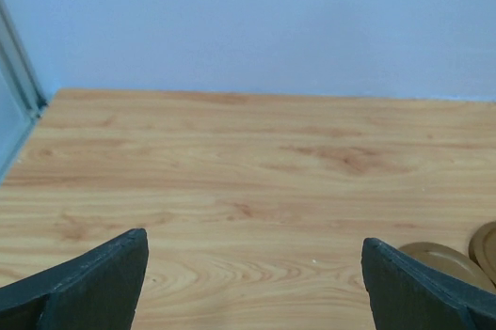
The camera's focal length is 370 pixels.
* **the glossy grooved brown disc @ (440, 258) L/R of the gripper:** Right.
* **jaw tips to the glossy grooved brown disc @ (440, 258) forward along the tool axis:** 115 mm.
